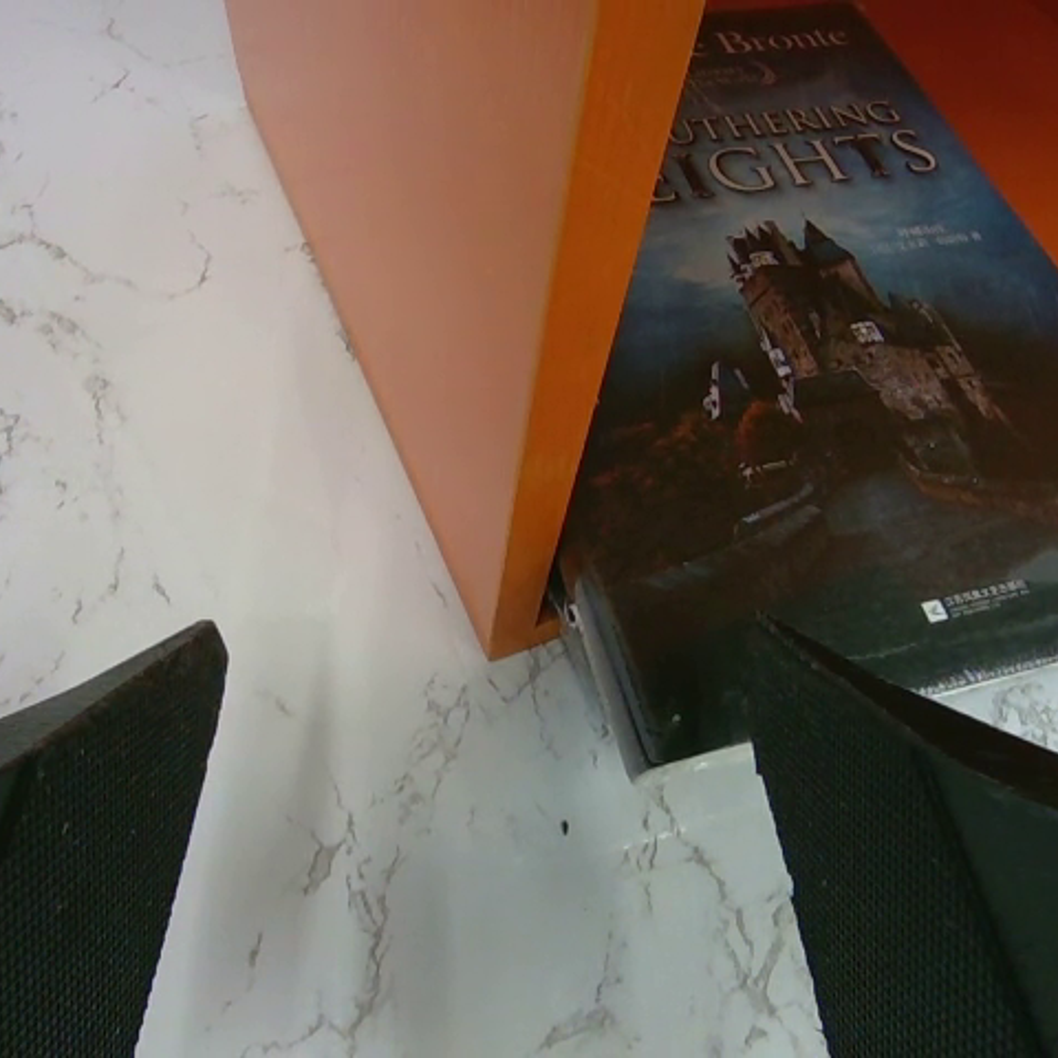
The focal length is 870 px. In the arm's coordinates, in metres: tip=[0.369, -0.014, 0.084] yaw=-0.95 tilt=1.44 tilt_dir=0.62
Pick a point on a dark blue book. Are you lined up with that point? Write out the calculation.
Dark blue book: pixel (871, 435)
Spot straight below the gripper: (471, 765)
Offset right in the image ≈ 0.086 m
Offset up in the image ≈ 0.055 m
Image right, in the arm's axes = (cos(yaw), sin(yaw)) = (cos(-0.95), sin(-0.95)) = (0.582, -0.813)
Image up, in the arm's axes = (-sin(yaw), cos(yaw)) = (0.813, 0.582)
Move = offset right × image right + offset up × image up = 0.086 × (0.582, -0.813) + 0.055 × (0.813, 0.582) = (0.095, -0.038) m
Target = tip + move = (0.369, -0.014) + (0.095, -0.038) = (0.464, -0.052) m
Distance to move = √(0.095² + (-0.038)²) = 0.102 m
Lined up (within 0.02 m)? 0.102 ≥ 0.02, so no
